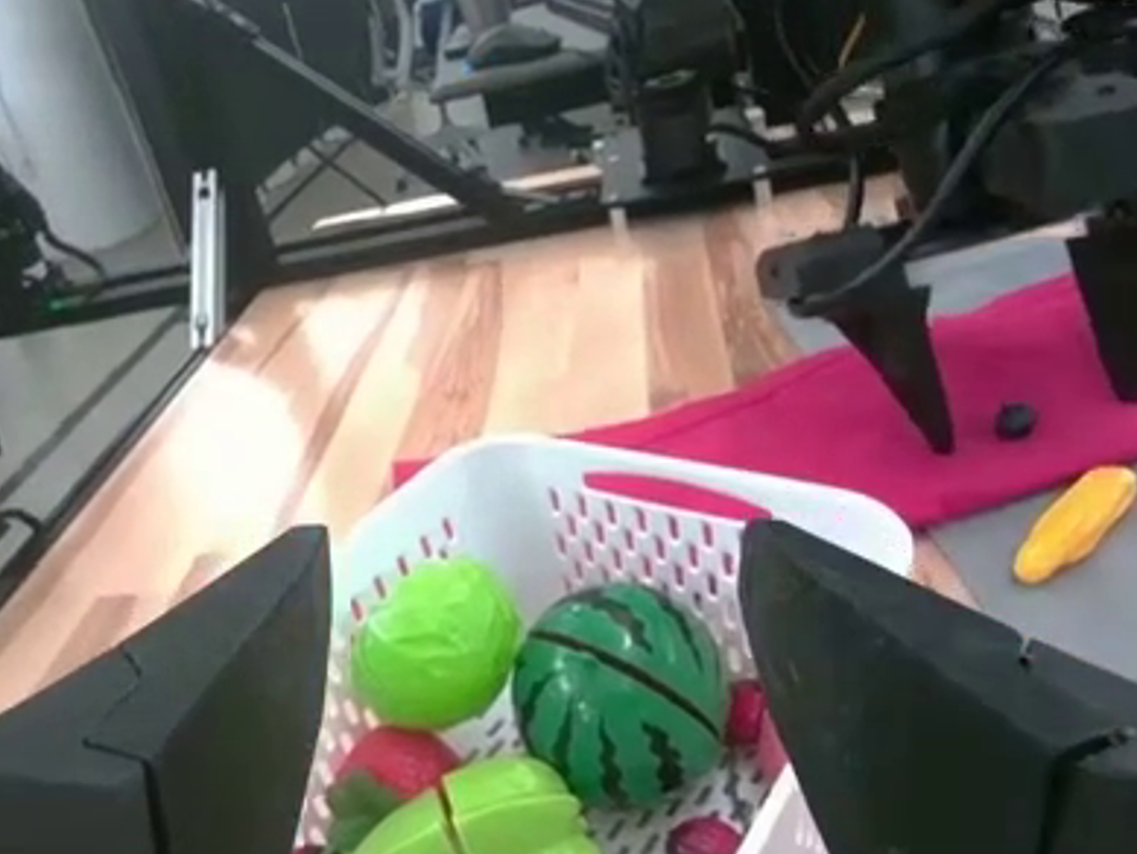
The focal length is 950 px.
[request] To get the striped watermelon sliding away from the green ball, which side of it do I hit, left or right, camera view?
[reply] Left
[request] Swiping on a touchscreen showing this image from the green ball straight over to the striped watermelon, would the swipe go right or left?
[reply] Right
